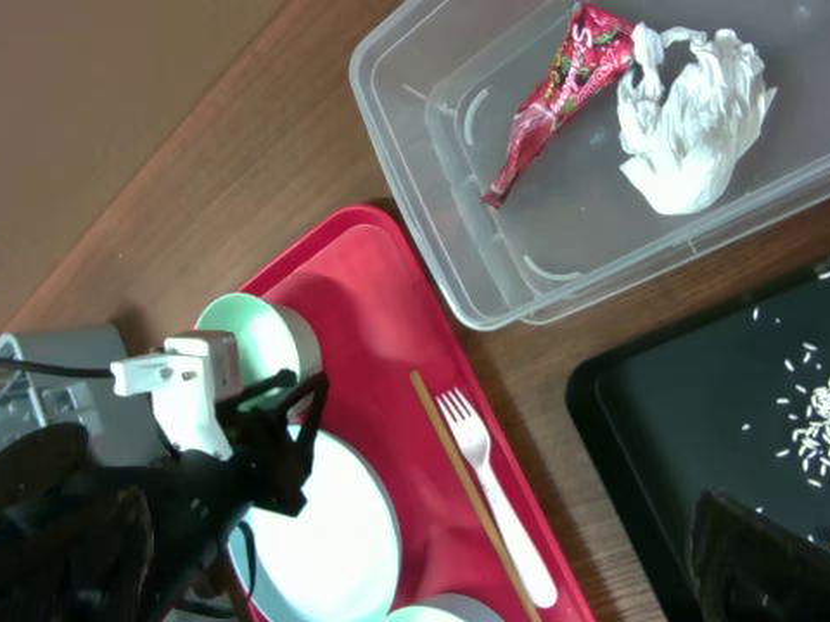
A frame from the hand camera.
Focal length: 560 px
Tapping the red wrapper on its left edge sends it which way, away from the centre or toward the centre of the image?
Away from the centre.
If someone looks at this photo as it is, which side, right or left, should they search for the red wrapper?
Right.
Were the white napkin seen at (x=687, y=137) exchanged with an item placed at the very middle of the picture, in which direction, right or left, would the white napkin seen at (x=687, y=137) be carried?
Left.
